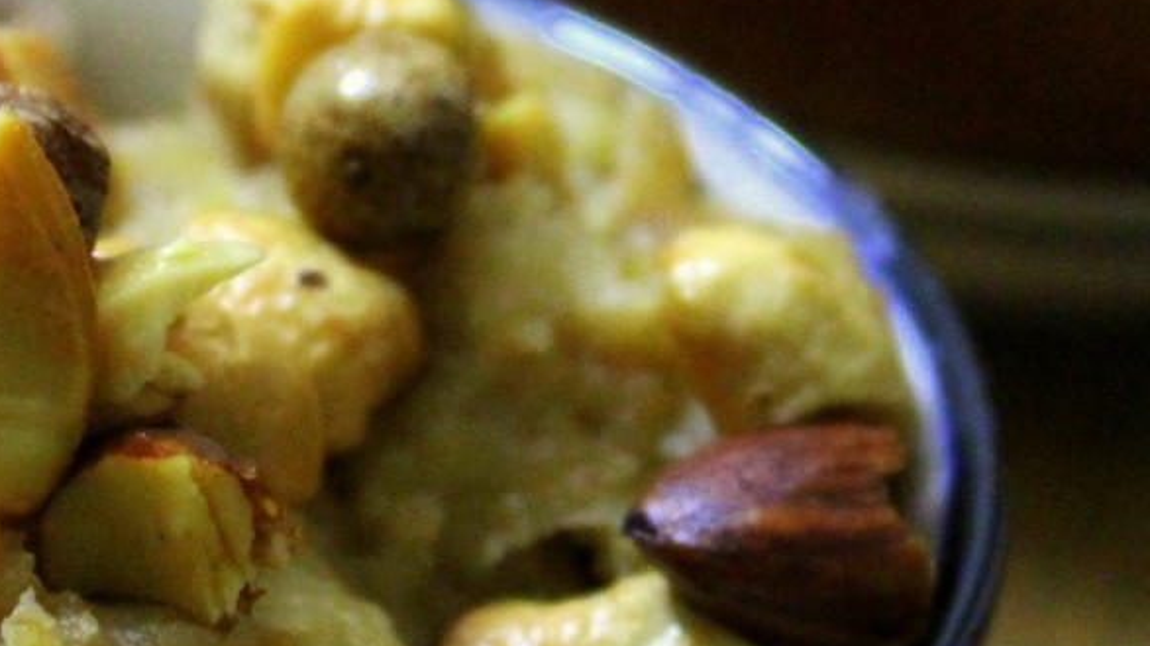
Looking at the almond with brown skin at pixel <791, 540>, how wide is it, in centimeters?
1.0 centimeters
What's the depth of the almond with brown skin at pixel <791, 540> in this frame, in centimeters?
19.6 centimeters
